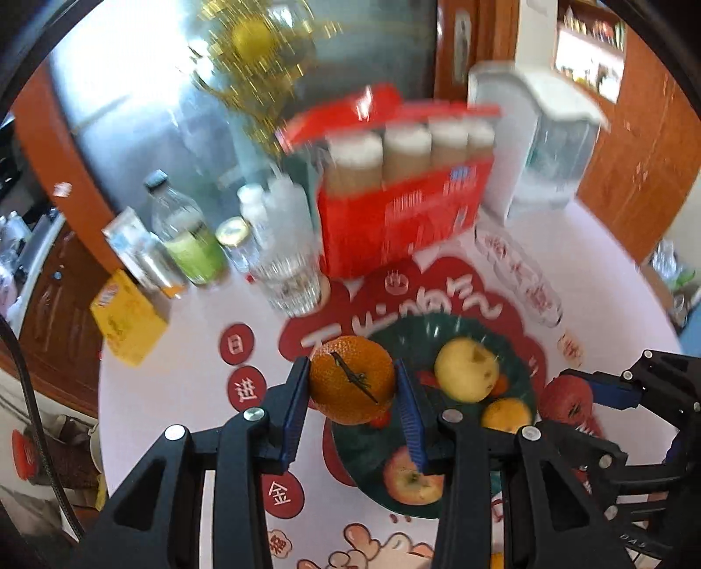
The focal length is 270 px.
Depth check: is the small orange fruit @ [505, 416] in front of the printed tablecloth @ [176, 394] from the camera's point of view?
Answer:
yep
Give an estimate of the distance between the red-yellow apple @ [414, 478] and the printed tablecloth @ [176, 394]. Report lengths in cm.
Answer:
31.6 cm
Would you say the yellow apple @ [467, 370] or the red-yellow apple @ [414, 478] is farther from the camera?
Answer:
the yellow apple
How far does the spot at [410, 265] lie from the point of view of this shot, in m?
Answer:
0.397 m
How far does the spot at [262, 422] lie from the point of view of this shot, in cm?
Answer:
7.3 cm
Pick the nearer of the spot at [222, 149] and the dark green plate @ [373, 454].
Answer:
the dark green plate @ [373, 454]
